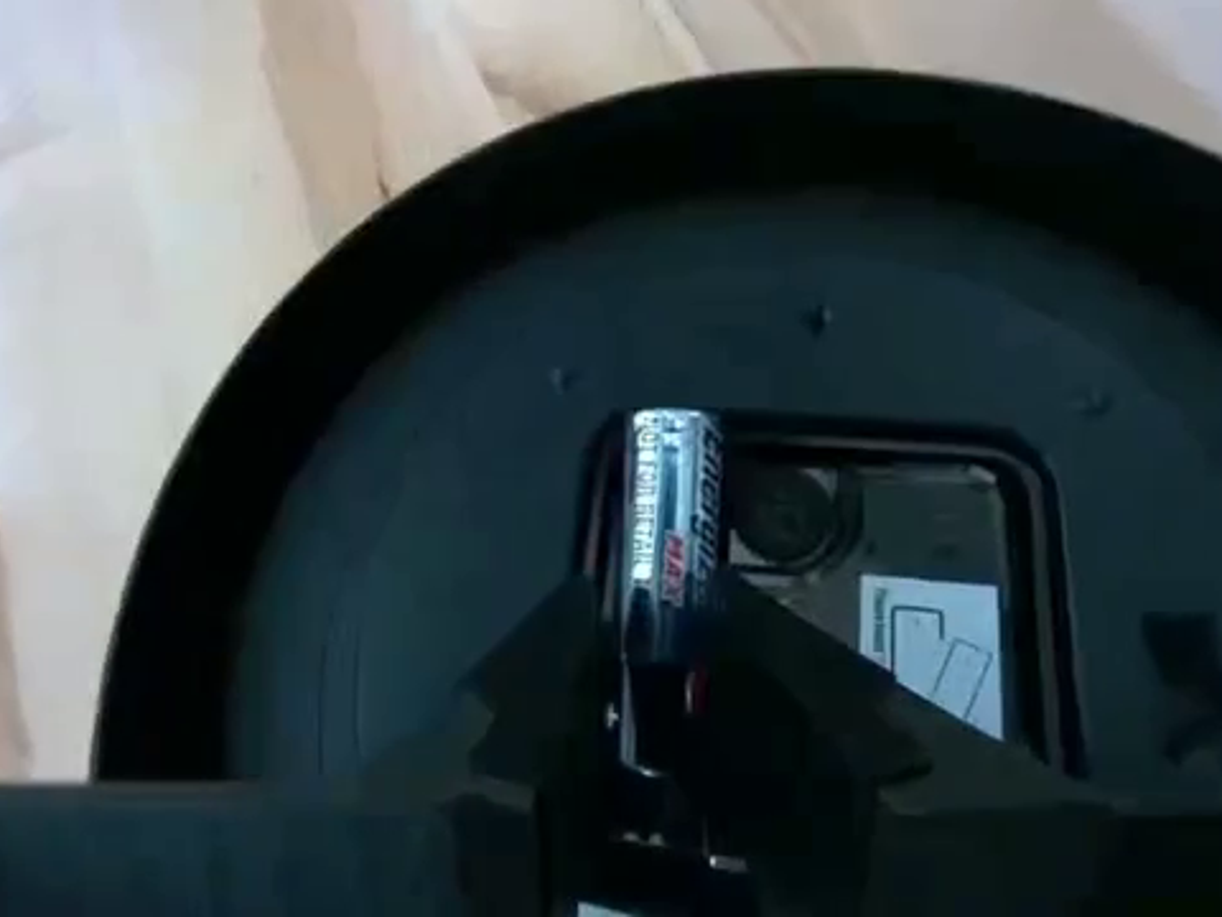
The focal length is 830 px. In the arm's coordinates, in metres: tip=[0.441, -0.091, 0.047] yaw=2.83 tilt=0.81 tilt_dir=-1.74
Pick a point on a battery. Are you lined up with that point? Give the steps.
Battery: at (663, 520)
Where the gripper would land if lowered straight down: (651, 609)
Gap right in the picture ≈ 0.002 m
Gap up in the picture ≈ 0.007 m
Picture right, in the arm's axes = (cos(yaw), sin(yaw)) = (cos(2.83), sin(2.83)) = (-0.952, 0.307)
Picture up, in the arm's axes = (-sin(yaw), cos(yaw)) = (-0.307, -0.952)
Move = gap right * picture right + gap up * picture up = 0.002 * (-0.952, 0.307) + 0.007 * (-0.307, -0.952) = (-0.004, -0.006) m
Target = tip + move = (0.441, -0.091) + (-0.004, -0.006) = (0.437, -0.097) m
Length of the move = sqrt((-0.004)^2 + (-0.006)^2) = 0.007 m
Lined up (within 0.02 m)? 0.007 < 0.02, so yes
